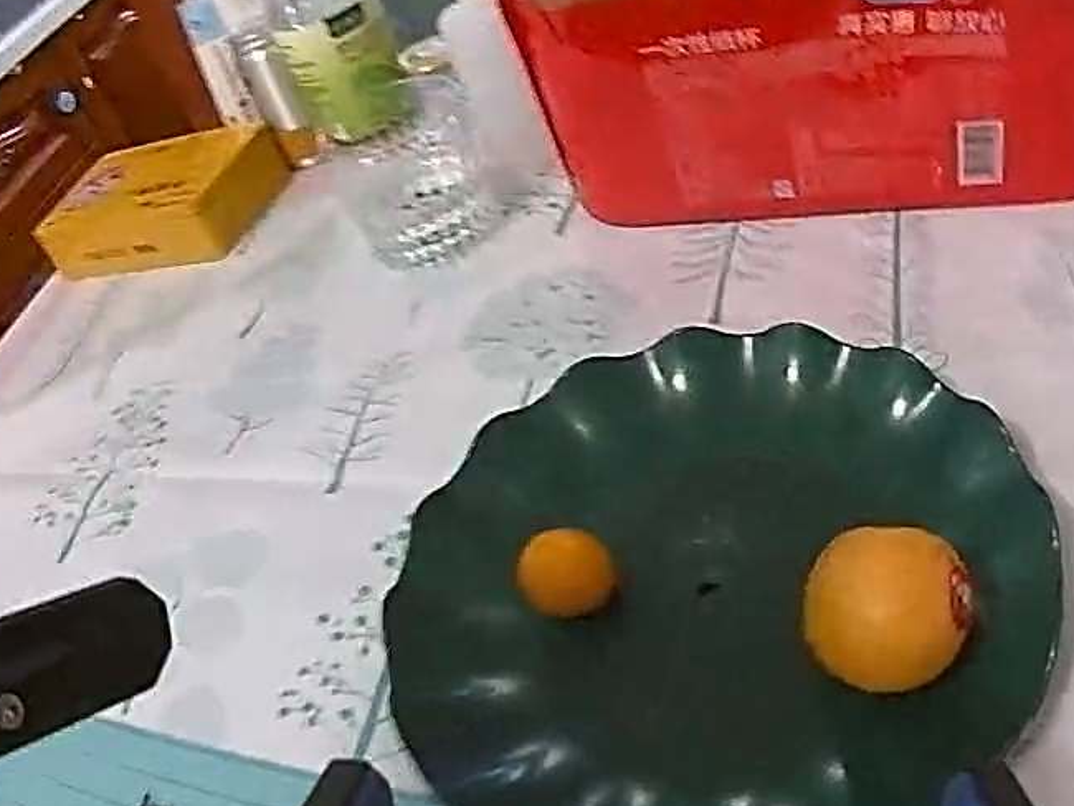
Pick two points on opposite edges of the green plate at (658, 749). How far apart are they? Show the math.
Actual size ≈ 23.8 cm
Edge pixels: (389, 654), (1062, 576)
Size in pixels = √((1062 - 389)² + (654 - 576)²) = 678 px
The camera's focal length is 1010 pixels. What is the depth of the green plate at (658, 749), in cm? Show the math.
Distance = focal length · actual size / size in pixels = 1010 · 23.8 / 678 = 35.5 cm
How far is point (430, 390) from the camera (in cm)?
47.8
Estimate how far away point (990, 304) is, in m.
0.439
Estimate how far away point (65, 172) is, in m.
1.417
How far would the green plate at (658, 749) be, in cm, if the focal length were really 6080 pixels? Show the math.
Distance = focal length · actual size / size in pixels = 6080 · 23.8 / 678 = 213.4 cm
